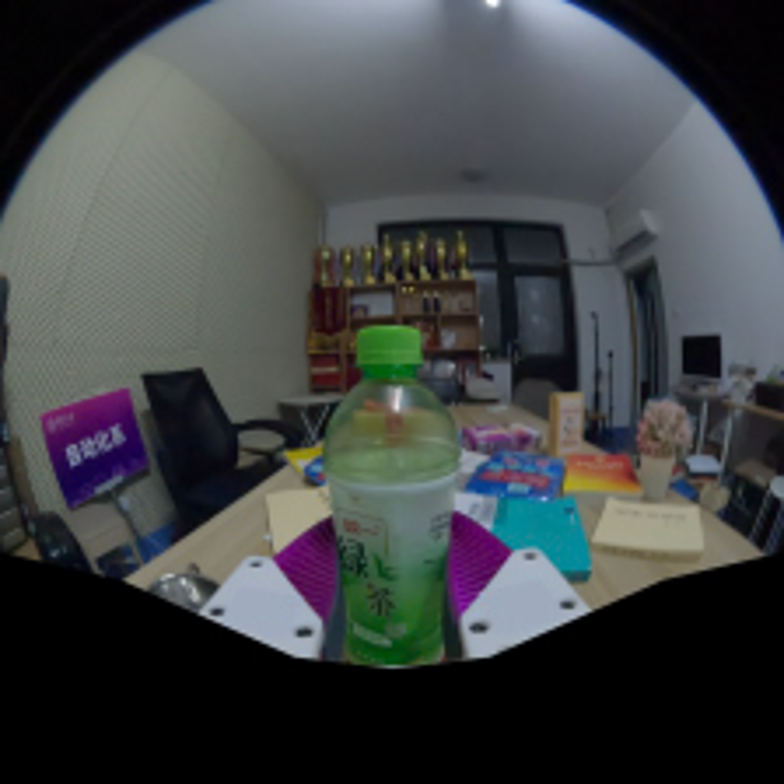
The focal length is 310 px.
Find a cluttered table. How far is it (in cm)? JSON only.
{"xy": [246, 526], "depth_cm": 39.3}
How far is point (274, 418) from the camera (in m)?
2.543
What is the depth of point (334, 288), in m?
3.154
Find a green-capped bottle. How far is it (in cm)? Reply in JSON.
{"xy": [390, 491], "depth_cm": 9.3}
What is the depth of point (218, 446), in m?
1.297
